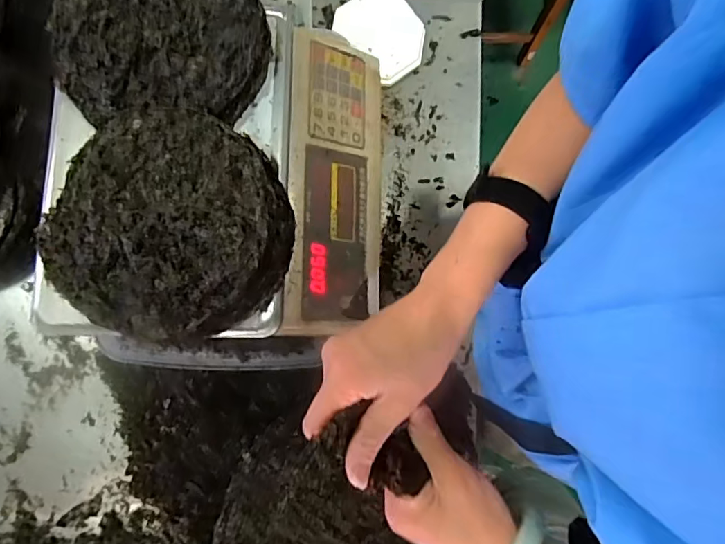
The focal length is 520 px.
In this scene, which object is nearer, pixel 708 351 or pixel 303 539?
pixel 708 351

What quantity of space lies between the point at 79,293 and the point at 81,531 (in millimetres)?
461

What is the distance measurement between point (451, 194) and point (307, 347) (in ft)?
1.078

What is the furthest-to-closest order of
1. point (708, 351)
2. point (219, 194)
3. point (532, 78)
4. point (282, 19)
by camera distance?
point (532, 78)
point (282, 19)
point (219, 194)
point (708, 351)

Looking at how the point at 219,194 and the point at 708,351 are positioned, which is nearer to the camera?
the point at 708,351

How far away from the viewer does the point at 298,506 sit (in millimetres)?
484

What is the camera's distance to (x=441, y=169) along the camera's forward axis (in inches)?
30.26

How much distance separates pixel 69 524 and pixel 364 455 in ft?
2.010

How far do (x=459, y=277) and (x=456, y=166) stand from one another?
46.0 cm

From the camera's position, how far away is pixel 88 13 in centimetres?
47.7

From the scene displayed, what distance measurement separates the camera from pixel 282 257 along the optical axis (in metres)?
0.462

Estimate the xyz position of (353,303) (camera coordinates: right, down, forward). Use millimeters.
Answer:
(-10, 32, 553)

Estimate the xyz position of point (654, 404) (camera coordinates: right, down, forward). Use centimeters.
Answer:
(12.9, 5.8, 23.5)

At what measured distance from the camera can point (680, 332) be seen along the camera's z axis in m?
0.224

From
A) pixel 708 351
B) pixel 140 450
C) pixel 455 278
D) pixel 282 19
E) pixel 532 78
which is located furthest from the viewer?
pixel 532 78

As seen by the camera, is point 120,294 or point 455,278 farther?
point 120,294

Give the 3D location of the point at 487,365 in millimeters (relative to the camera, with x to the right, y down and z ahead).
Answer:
(118, 87, 502)

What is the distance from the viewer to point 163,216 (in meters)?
0.443

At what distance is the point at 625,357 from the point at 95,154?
443 mm

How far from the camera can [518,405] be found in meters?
0.473

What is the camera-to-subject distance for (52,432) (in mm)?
748

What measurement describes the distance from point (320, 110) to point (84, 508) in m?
0.632

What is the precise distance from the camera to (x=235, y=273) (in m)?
0.442
